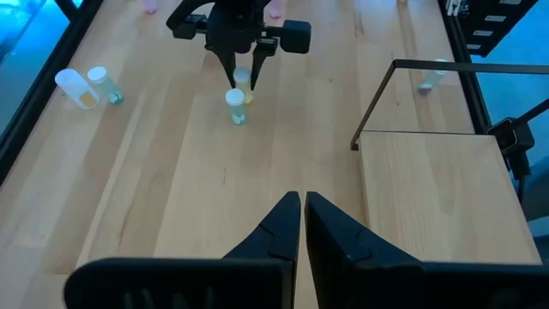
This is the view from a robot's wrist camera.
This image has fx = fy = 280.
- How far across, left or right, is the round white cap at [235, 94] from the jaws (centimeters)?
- Left: 7.1 centimeters
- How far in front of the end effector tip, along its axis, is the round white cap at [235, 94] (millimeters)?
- 311 millimeters
